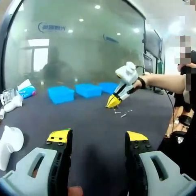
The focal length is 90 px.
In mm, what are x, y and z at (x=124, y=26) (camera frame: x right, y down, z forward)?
(353, -969, 831)

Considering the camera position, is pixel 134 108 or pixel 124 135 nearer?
pixel 124 135

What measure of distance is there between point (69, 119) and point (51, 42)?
606mm

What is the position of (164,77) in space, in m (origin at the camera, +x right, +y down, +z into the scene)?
(0.279, -0.083, 0.276)

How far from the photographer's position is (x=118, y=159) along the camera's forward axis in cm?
13.6

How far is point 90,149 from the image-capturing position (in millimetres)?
164

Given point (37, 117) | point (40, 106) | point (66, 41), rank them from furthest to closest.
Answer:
point (66, 41) > point (40, 106) > point (37, 117)

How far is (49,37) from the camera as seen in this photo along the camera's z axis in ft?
1.543

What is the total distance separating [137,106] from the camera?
400 mm

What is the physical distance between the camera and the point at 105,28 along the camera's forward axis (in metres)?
0.712

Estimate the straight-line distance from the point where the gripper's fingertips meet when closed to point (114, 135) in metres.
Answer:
0.111

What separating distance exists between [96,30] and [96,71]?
435mm

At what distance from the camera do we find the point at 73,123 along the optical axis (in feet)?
0.832

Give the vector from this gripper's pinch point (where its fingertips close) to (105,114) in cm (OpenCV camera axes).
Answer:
(2.9, 1.5, 20.1)

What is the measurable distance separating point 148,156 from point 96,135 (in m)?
0.173

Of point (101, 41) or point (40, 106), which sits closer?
point (40, 106)

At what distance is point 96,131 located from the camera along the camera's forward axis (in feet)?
0.748

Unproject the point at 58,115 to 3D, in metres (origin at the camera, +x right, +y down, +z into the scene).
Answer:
(-0.147, 0.066, 0.291)

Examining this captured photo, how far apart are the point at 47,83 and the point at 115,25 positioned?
0.992 meters

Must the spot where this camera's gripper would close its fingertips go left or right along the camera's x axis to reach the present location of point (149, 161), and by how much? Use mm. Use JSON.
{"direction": "right", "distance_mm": 41}

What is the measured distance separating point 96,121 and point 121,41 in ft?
3.417

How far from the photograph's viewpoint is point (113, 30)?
771 millimetres

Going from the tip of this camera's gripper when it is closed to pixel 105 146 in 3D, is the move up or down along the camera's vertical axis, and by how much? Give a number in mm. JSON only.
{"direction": "down", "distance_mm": 64}

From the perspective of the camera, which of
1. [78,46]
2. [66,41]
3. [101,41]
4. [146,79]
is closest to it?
[146,79]

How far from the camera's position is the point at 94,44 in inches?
28.17

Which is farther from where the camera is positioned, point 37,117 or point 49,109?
point 49,109

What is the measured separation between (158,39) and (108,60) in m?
0.869
